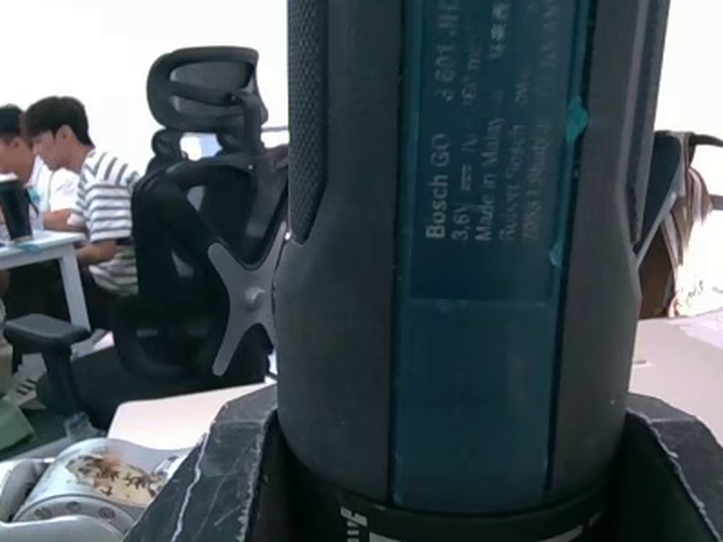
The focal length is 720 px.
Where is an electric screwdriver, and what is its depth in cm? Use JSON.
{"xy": [475, 33], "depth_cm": 5.8}
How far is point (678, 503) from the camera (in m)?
0.065
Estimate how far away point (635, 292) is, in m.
0.069
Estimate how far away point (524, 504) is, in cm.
6.9
